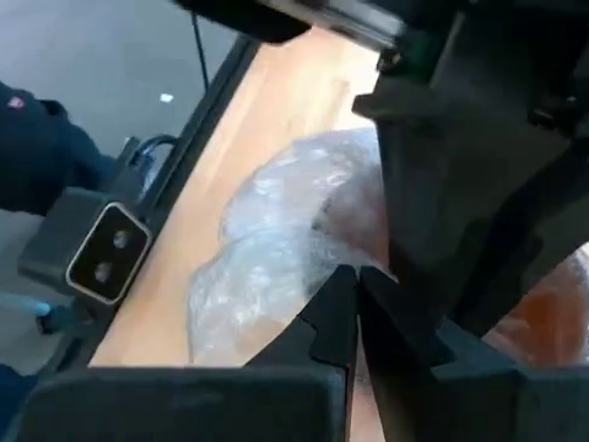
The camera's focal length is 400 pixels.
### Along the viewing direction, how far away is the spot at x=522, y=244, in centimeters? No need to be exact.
8 centimeters

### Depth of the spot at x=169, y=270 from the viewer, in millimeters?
229 millimeters

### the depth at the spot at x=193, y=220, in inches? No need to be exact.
9 inches

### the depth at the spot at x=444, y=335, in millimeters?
66 millimeters

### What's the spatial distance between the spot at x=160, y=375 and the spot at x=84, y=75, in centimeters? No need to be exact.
123 centimeters

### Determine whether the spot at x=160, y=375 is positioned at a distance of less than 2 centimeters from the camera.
No

